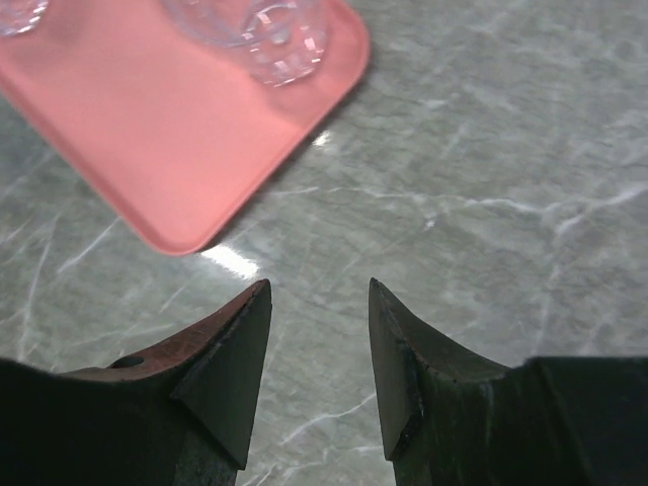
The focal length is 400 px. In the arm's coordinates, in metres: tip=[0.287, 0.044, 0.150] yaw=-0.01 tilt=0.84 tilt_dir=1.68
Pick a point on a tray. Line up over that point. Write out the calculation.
Tray: at (149, 110)
Going straight down, the gripper lands at: (353, 258)
Error right in the picture ≈ -0.154 m
Error up in the picture ≈ 0.110 m
Picture right, in the arm's axes = (cos(yaw), sin(yaw)) = (cos(-0.01), sin(-0.01)) = (1.000, -0.010)
Picture up, in the arm's axes = (-sin(yaw), cos(yaw)) = (0.010, 1.000)
Move = error right × picture right + error up × picture up = -0.154 × (1.000, -0.010) + 0.110 × (0.010, 1.000) = (-0.153, 0.112) m
Goal = tip + move = (0.287, 0.044) + (-0.153, 0.112) = (0.134, 0.156) m
Length of the move = √((-0.153)² + 0.112²) = 0.190 m
Lined up to begin with (within 0.02 m)? 0.190 ≥ 0.02, so no
